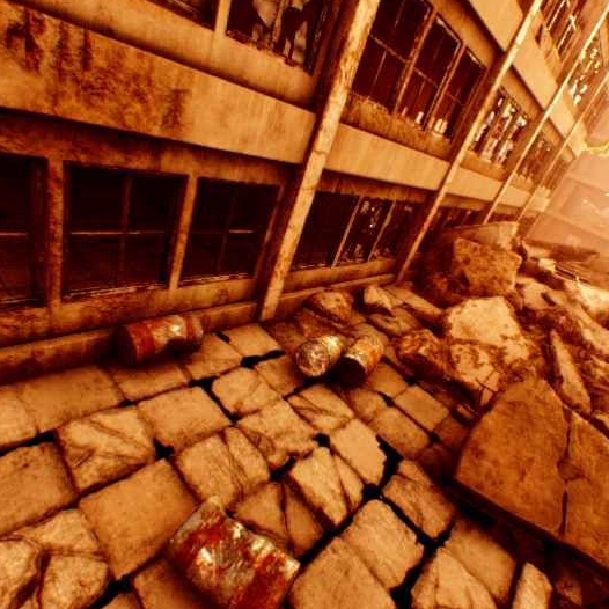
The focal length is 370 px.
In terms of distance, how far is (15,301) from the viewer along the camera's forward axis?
12.8ft

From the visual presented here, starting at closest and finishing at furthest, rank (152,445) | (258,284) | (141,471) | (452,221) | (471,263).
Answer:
(141,471) → (152,445) → (258,284) → (471,263) → (452,221)

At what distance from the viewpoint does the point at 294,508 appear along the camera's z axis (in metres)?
3.87

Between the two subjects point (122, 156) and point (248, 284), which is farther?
point (248, 284)

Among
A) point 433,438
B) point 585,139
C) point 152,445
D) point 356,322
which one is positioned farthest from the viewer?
point 585,139

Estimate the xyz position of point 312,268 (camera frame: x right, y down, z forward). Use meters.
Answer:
(0.17, -0.72, 7.38)

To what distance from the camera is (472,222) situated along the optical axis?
13.1m

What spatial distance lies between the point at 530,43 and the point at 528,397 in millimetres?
8158

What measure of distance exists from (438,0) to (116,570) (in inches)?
318

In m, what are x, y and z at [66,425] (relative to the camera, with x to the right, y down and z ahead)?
(-2.37, 1.21, 3.81)

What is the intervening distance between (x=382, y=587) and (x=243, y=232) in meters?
4.63

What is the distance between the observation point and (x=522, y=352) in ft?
23.9

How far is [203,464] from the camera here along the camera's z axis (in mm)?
3866

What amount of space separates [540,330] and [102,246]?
30.5 feet

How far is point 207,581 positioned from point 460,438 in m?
4.54

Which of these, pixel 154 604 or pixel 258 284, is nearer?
pixel 154 604

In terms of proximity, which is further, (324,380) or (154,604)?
(324,380)

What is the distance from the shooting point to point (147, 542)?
3.19 m

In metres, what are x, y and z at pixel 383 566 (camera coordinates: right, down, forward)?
(0.80, 2.62, 3.64)

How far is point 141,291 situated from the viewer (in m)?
4.88

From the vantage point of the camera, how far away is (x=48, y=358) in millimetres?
4304

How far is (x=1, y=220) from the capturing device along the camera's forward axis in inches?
240

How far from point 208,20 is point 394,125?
3881mm
